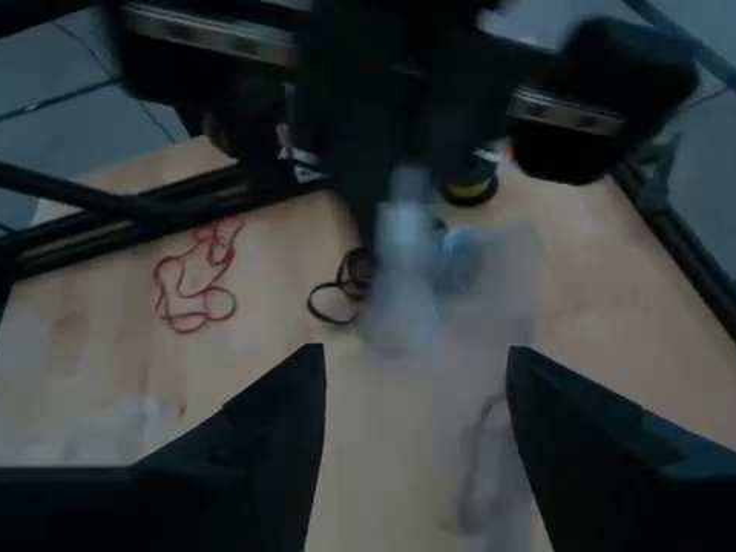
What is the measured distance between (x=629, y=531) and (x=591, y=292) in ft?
1.417

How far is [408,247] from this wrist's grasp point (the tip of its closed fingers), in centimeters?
3.3

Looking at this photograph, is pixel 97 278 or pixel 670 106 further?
pixel 97 278

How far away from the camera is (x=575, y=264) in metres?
0.475

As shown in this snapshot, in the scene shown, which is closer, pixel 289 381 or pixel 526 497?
pixel 289 381

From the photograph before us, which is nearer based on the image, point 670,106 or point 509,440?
point 670,106

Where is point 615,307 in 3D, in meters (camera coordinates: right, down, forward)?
(0.220, 0.028, 0.442)

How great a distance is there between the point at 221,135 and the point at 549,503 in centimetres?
52.2

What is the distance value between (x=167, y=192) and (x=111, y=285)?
137mm

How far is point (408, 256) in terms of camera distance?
12.9 cm

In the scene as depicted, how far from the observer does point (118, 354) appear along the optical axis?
523mm

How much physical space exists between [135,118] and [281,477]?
2.458 meters

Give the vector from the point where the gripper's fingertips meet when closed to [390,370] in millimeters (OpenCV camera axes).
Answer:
(10, 66, 342)

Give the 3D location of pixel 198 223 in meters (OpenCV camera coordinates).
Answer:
(-0.209, -0.065, 0.611)

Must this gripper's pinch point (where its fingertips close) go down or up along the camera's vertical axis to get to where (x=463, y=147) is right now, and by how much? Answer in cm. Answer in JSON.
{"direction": "up", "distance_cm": 5.6}

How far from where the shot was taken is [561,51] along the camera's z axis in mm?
168

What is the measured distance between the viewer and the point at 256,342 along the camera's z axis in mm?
497

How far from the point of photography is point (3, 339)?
0.571 m

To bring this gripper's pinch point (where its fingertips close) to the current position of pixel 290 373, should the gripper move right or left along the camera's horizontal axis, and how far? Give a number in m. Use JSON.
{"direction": "left", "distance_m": 0.023}

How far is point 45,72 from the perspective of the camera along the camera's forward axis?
2659 mm

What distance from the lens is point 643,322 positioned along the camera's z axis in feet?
1.407

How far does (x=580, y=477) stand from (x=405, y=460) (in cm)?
35.2

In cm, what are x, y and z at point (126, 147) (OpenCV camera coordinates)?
(-100.5, -53.2, 204.9)

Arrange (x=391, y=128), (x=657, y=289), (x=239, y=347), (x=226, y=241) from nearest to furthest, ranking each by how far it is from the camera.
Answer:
(x=391, y=128) → (x=657, y=289) → (x=239, y=347) → (x=226, y=241)

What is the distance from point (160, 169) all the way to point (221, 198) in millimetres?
151

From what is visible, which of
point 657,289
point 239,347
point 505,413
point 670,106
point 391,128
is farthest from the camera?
point 239,347

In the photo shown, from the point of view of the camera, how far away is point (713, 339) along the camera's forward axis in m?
0.408
